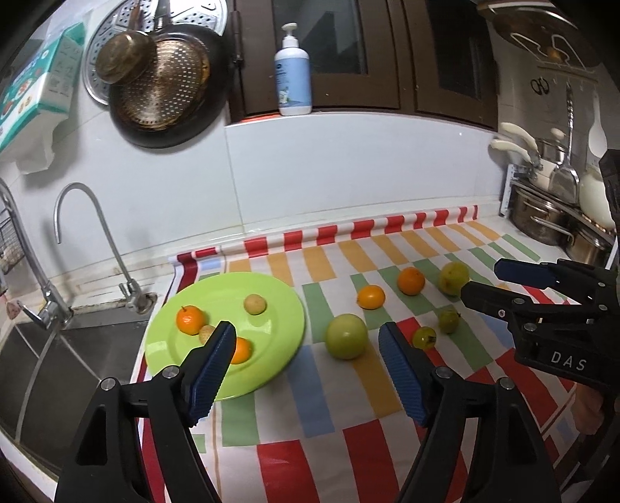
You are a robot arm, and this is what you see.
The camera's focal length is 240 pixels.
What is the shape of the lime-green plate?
The plate is round.

What's the camera-distance offset of the lime-green plate at (271, 310) beyond the big green apple at (346, 336)? Reply in plain English.
By about 3.2 in.

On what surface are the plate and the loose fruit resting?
A multicoloured striped cloth

From this vantage point, how far off is the spot at pixel (464, 296)? Reply in plain English.
The depth is 5.3 in.

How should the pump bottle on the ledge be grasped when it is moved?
By its body, keeping it upright

I'd like to know which is nearer the camera: the yellow-green apple at (453, 278) or the striped cloth at (310, 406). Reply in plain English.
It's the striped cloth.

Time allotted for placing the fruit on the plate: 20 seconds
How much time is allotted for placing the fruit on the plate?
20 seconds

